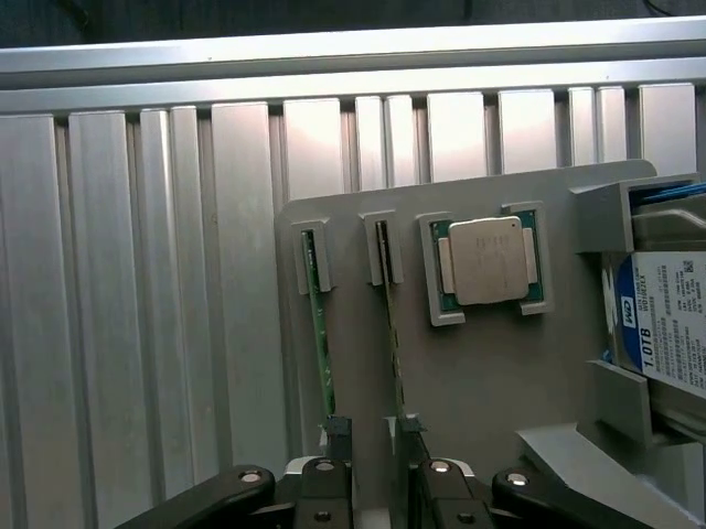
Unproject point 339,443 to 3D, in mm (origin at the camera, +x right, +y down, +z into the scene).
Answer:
(-4, 51, 127)

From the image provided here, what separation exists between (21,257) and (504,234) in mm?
263

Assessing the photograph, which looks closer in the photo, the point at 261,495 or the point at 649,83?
the point at 261,495

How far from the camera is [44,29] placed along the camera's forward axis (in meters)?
1.084

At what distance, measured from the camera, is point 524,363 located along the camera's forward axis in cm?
23.8

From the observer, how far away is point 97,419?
241 mm

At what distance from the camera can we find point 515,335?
0.237m

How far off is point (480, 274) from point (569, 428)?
10.3 centimetres

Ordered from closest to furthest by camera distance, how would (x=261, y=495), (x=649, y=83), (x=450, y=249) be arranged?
1. (x=261, y=495)
2. (x=450, y=249)
3. (x=649, y=83)

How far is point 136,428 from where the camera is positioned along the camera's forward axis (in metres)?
0.242

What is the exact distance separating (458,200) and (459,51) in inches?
3.32

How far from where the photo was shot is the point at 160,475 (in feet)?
0.797

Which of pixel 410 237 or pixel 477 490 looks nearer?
pixel 477 490

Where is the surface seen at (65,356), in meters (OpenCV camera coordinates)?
(-0.160, 0.049, 0.241)

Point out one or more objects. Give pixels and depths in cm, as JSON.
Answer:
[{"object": "silver processor", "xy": [485, 259], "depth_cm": 22.1}, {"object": "hard drive", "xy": [669, 331], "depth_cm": 18.6}, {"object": "ram stick", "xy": [392, 331], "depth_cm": 22.0}]

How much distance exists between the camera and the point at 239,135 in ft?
0.789

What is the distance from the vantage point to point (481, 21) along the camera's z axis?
3.689 ft

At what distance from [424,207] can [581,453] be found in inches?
5.80
